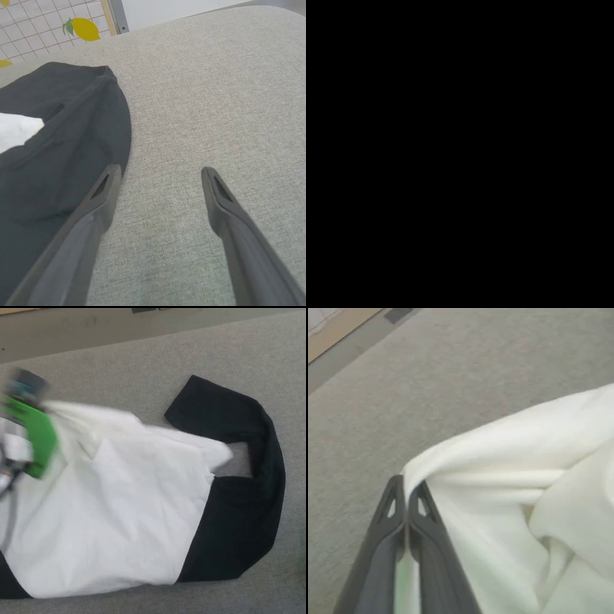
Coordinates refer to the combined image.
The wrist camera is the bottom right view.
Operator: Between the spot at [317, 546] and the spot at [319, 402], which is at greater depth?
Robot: The spot at [319, 402].
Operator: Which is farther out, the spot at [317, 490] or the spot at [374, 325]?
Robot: The spot at [374, 325].
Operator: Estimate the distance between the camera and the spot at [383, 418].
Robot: 17.6 centimeters.
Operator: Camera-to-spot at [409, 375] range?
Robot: 19.0 centimeters.
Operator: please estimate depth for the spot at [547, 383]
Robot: 17.7 centimeters.
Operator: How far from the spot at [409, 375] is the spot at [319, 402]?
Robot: 7.5 centimeters.
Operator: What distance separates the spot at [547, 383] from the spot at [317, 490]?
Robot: 16.0 centimeters.
